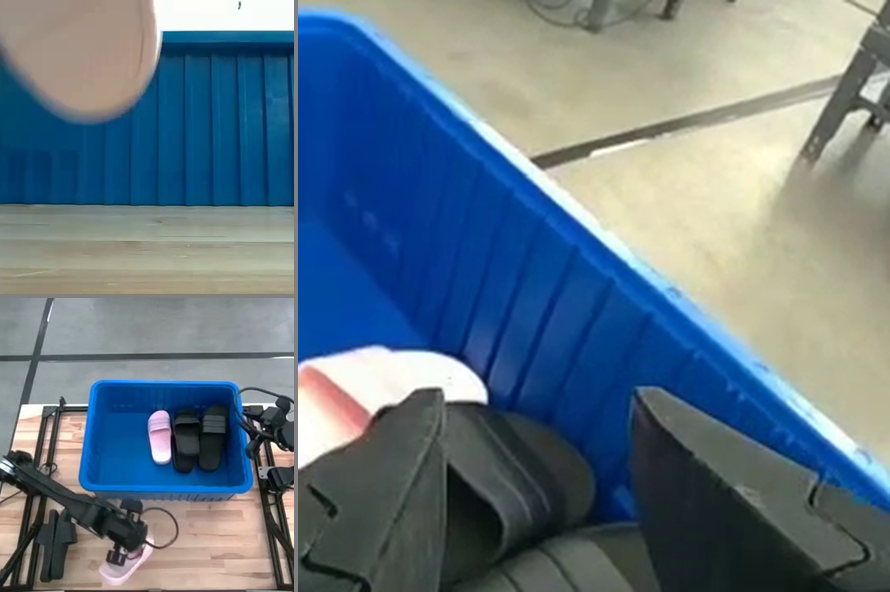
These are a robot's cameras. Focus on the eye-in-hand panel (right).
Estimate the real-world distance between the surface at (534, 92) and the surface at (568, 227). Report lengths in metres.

2.475 metres

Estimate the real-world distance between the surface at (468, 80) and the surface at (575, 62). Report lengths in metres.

0.561 metres

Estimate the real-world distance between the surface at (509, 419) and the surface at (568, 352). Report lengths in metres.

0.059 metres

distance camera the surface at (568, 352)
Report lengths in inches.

19.4 inches

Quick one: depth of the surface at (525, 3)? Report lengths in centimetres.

341.7 centimetres

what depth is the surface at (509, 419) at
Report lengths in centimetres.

47.0 centimetres

